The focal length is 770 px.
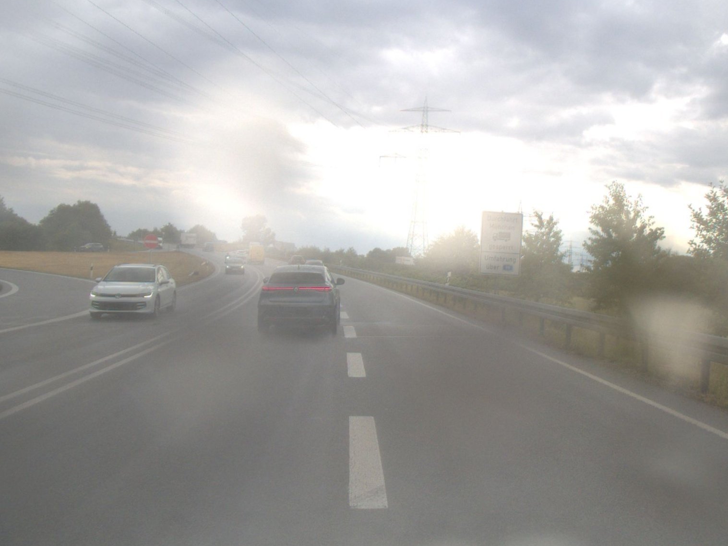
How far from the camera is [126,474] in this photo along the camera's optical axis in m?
5.93

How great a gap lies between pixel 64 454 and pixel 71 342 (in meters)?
9.59

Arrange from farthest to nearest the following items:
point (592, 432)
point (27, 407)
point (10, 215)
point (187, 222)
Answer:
point (187, 222) → point (10, 215) → point (27, 407) → point (592, 432)

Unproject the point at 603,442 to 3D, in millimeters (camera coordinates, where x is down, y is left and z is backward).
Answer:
(1456, -2156, -6892)

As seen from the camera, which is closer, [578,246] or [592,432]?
[592,432]

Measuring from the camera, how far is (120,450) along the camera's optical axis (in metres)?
6.57

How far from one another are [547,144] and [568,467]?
2410 centimetres

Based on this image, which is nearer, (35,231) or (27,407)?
(27,407)

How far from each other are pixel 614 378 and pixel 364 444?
208 inches

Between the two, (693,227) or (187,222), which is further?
(187,222)

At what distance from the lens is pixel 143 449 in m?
6.72

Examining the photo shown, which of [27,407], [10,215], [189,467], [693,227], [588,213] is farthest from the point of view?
[10,215]

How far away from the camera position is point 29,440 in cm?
710

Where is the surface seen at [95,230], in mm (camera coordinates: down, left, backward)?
(-2138, 14046, -41375)

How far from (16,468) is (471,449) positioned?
141 inches

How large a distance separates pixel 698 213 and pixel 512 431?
43.9ft

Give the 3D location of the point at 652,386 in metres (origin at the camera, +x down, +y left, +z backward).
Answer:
(1.43, -3.80, -10.03)

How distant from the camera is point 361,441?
22.6ft

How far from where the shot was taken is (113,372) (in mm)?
11477

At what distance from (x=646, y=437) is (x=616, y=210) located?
74.3 feet

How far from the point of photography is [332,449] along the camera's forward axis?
6564mm

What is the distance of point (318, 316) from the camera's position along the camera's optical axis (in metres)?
16.2

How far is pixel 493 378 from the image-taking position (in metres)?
10.8
